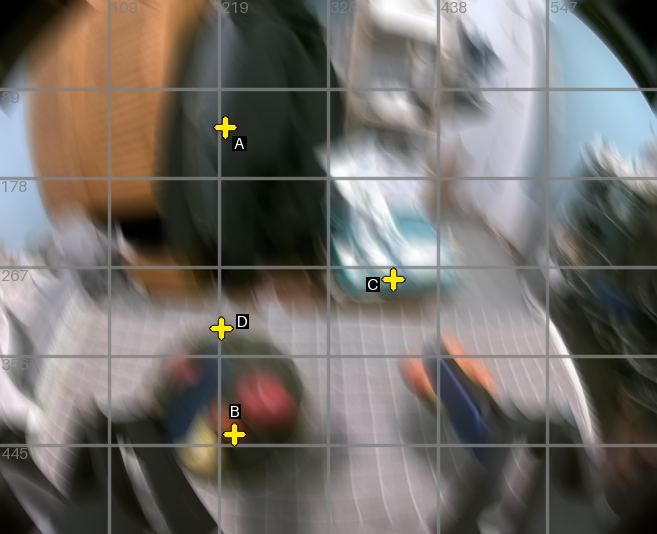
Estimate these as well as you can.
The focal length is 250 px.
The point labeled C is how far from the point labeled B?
47.8 cm.
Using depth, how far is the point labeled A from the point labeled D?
40.9 cm.
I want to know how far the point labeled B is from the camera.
26.9 cm.
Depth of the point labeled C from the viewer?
59.8 cm.
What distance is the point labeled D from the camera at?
41.0 cm.
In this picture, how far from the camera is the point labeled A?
43.7 cm.
